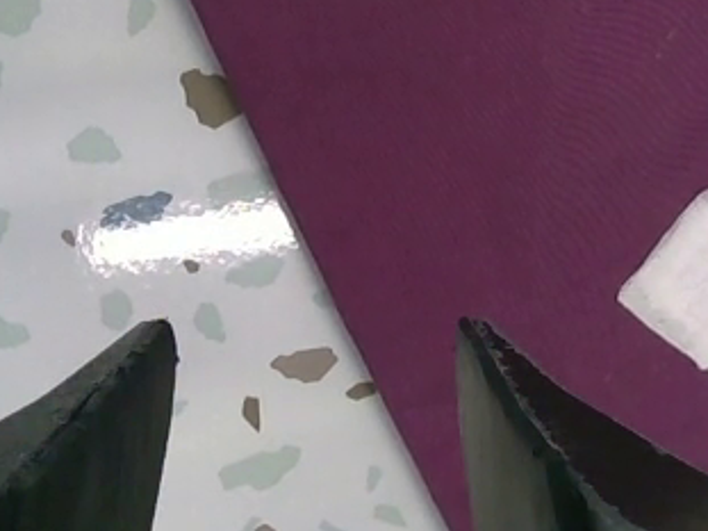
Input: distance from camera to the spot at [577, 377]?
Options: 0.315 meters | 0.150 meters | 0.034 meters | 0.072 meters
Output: 0.315 meters
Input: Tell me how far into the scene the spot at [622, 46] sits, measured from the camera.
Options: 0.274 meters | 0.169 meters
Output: 0.274 meters
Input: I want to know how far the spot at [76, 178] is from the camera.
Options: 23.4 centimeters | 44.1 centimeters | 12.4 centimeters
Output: 23.4 centimeters
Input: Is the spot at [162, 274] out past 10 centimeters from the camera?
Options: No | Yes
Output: Yes
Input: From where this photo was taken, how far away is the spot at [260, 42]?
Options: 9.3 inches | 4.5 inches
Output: 9.3 inches
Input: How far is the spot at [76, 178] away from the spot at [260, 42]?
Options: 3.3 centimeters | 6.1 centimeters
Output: 6.1 centimeters
